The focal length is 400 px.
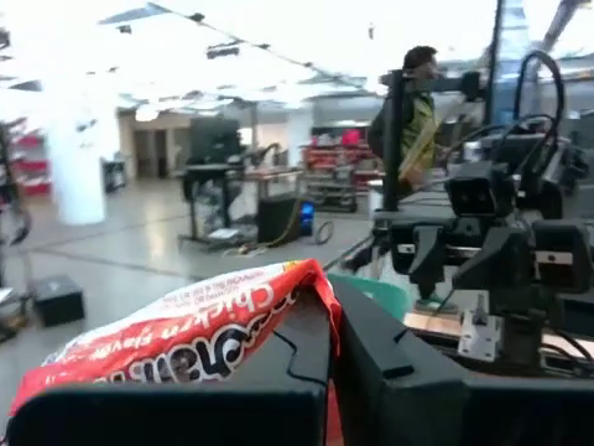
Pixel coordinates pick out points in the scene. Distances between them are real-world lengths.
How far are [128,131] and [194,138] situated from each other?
2.471 m

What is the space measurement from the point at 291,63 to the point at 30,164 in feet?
13.610

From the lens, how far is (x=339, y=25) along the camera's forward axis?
18.288 feet

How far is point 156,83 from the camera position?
19.877 feet

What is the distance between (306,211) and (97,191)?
3.167 m

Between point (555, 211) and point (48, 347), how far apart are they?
2.829 m

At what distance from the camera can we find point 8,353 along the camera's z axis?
7.821 ft

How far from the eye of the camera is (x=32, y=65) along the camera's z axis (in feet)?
17.210

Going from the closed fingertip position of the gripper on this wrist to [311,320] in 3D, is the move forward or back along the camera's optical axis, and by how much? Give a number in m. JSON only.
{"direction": "back", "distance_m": 0.029}

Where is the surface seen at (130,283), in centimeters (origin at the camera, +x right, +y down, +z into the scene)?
(-149.3, 53.8, 354.8)

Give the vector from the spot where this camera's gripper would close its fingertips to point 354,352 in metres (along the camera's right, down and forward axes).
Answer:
(0.003, 0.004, -0.035)

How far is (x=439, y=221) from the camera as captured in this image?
1.444 feet

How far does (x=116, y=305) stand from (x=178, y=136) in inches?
158.34

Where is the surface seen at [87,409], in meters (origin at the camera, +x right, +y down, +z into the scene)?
(-0.019, 0.017, 0.035)

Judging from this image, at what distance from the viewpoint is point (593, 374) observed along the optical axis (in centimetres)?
55.1

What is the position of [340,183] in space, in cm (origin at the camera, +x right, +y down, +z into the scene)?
(66.3, -59.1, 613.5)

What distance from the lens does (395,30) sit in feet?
18.168

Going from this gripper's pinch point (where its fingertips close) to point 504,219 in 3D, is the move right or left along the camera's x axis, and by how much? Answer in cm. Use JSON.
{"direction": "right", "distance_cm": 19.9}

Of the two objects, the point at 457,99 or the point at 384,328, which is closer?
the point at 384,328

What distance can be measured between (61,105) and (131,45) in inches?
54.28

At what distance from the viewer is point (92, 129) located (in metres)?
5.628

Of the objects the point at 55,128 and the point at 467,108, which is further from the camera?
the point at 55,128

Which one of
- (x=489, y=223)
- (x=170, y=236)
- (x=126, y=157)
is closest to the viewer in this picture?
(x=489, y=223)

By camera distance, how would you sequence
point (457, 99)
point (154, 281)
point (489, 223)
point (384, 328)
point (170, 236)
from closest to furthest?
point (384, 328) → point (489, 223) → point (457, 99) → point (154, 281) → point (170, 236)

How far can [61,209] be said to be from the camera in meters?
5.683

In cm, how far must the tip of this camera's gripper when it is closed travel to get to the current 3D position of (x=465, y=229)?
34.5

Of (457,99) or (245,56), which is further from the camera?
(245,56)
